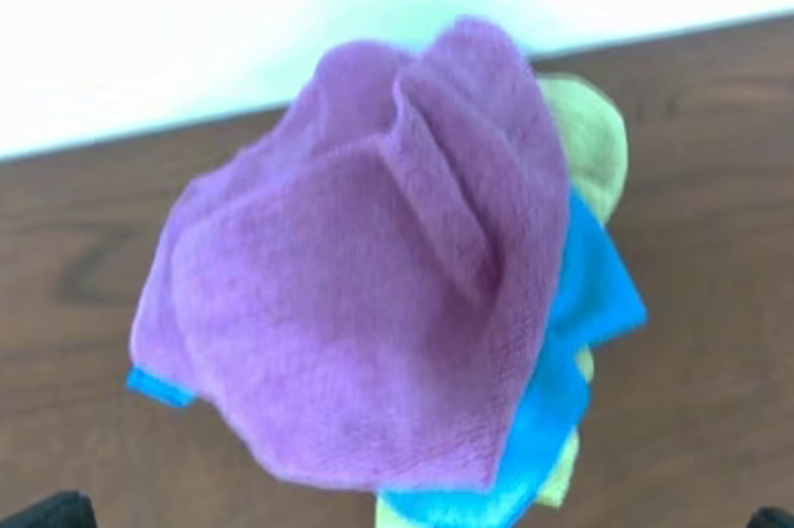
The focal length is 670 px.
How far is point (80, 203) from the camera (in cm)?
37.5
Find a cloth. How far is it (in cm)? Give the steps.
Location: (346, 297)
Endpoints: (288, 480), (434, 43)
Size in the image = √((434 - 288)² + (480 - 43)²) = 461 px
Actual size ≈ 20.1 cm
Depth = focal length · actual size / size in the image = 670 · 20.1 / 461 = 29.2 cm
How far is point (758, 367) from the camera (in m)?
0.350
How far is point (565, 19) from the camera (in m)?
0.427
